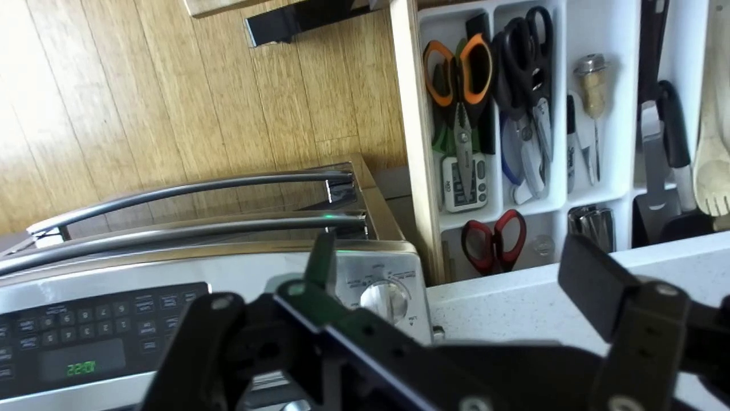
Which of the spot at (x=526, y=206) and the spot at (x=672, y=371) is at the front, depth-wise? the spot at (x=672, y=371)
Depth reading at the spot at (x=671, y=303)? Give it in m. 0.109 meters
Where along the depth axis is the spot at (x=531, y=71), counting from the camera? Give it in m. 0.518 meters
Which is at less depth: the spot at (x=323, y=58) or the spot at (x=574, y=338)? the spot at (x=574, y=338)
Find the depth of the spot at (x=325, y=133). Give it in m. 1.298 meters
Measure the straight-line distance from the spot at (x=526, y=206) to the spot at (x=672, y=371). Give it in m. 0.543 meters
